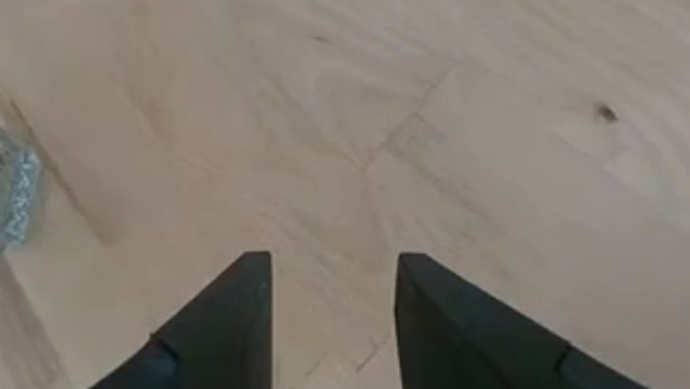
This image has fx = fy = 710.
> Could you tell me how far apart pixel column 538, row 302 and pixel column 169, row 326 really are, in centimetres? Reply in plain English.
Close to 15 cm.
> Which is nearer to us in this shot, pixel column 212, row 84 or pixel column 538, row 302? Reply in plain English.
It's pixel column 538, row 302.
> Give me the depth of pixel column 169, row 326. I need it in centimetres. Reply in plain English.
Looks like 8 cm.
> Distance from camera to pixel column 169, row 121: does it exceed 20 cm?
Yes
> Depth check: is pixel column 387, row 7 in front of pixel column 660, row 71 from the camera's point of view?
No
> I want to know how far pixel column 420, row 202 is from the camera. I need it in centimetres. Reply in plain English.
I'd estimate 22 cm.
